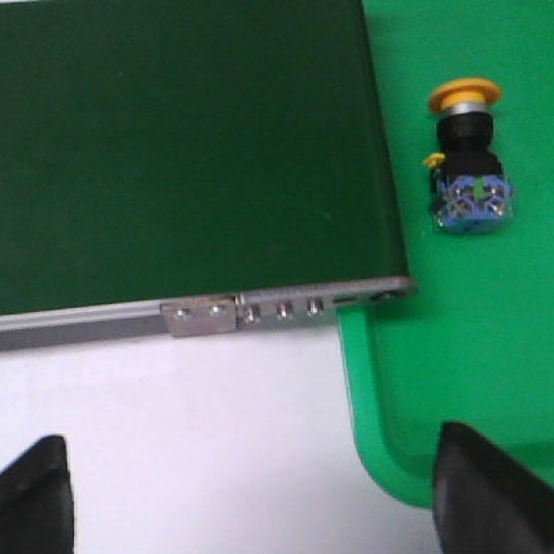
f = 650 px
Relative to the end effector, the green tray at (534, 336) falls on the right.
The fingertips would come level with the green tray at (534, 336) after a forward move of 220 millimeters.
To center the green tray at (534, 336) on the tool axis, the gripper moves 146 millimeters right and 67 millimeters down.
